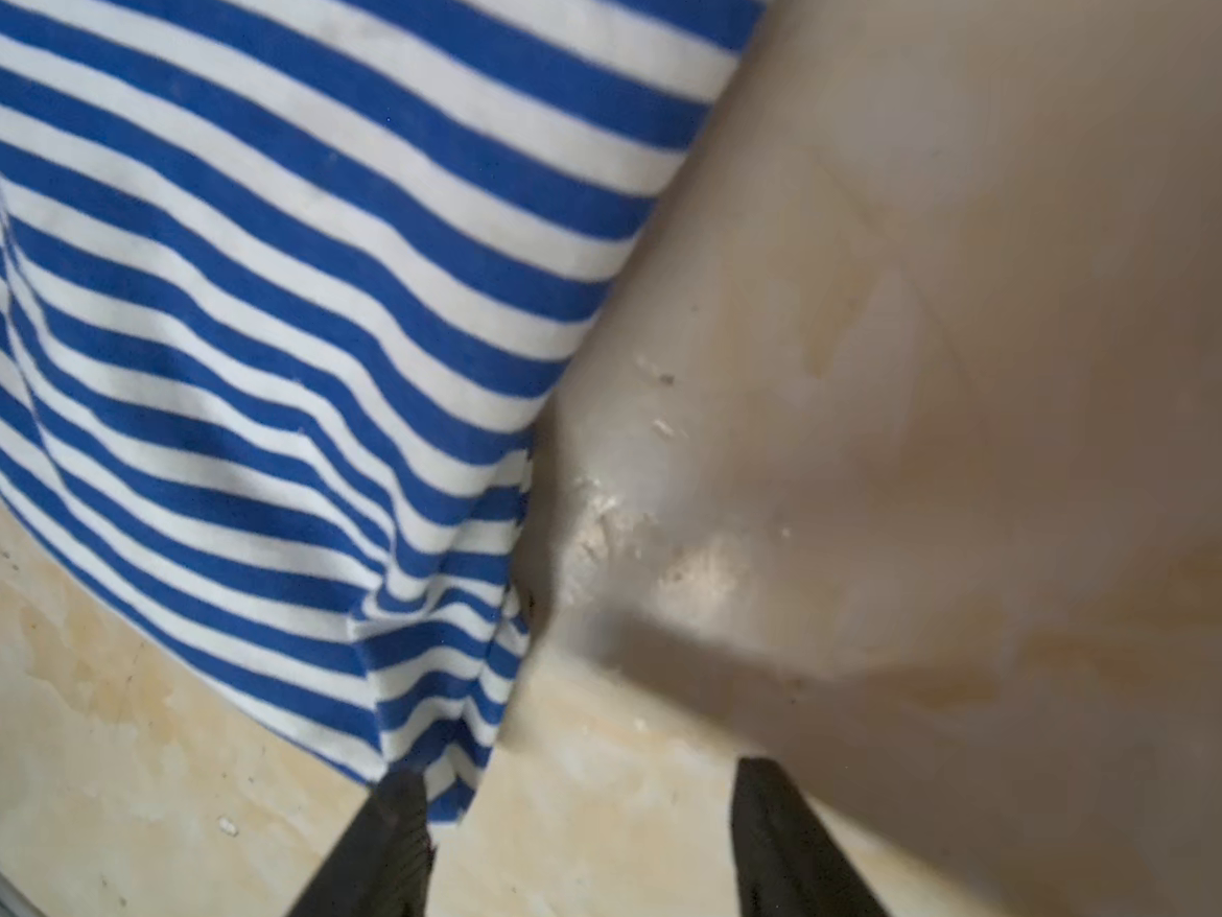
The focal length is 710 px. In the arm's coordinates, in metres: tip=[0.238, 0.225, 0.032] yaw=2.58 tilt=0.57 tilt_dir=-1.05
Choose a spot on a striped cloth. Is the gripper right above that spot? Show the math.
Striped cloth: pixel (269, 95)
Spot straight below the gripper: (631, 736)
Gap right in the image ≈ -0.036 m
Gap up in the image ≈ 0.087 m
Image right, in the arm's axes = (cos(yaw), sin(yaw)) = (cos(2.58), sin(2.58)) = (-0.846, 0.533)
Image up, in the arm's axes = (-sin(yaw), cos(yaw)) = (-0.533, -0.846)
Move = gap right · image right + gap up · image up = -0.036 · (-0.846, 0.533) + 0.087 · (-0.533, -0.846) = (-0.016, -0.093) m
New position = tip + move = (0.238, 0.225) + (-0.016, -0.093) = (0.222, 0.132) m
Distance to move = √((-0.016)² + (-0.093)²) = 0.094 m
Lined up (within 0.02 m)? 0.094 ≥ 0.02, so no
